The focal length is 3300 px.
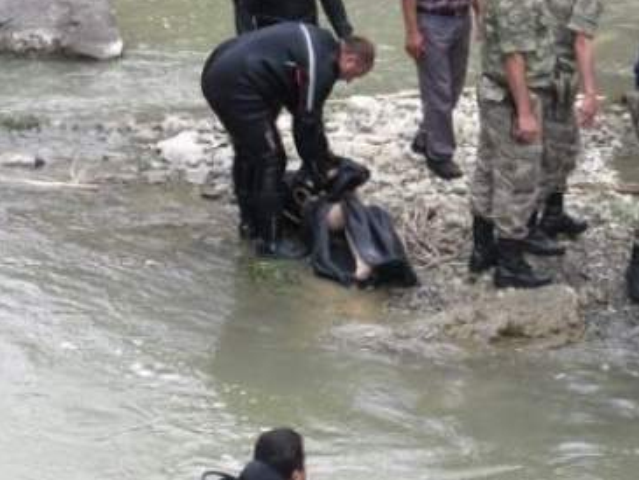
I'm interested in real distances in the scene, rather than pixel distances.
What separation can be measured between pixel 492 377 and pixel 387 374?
451 millimetres

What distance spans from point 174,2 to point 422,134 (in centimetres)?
821

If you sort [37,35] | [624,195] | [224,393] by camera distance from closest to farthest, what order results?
1. [224,393]
2. [624,195]
3. [37,35]

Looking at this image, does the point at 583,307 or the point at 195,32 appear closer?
the point at 583,307

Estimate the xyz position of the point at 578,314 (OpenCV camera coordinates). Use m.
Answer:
(1.19, 0.34, 15.13)

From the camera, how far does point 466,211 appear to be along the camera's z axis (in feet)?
55.7

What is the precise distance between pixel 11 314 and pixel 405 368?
187cm

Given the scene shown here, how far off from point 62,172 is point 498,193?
382 cm

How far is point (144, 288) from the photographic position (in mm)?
15585

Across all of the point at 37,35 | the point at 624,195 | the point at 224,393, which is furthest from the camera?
the point at 37,35

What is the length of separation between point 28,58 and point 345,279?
7.88 meters

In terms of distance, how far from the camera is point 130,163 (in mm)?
18605

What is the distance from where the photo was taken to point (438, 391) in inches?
545

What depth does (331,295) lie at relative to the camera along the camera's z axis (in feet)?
50.8

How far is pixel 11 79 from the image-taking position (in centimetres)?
2210

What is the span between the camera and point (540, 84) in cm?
1501

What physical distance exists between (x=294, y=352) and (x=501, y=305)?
3.44 feet

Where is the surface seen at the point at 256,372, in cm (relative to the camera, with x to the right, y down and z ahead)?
(-27, 56, 1410)

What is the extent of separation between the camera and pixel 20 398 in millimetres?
13278

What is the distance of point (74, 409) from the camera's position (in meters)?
13.2

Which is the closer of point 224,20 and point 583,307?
point 583,307

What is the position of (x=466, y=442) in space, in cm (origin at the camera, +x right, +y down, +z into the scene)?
(58, 80, 1303)

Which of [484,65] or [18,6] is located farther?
[18,6]
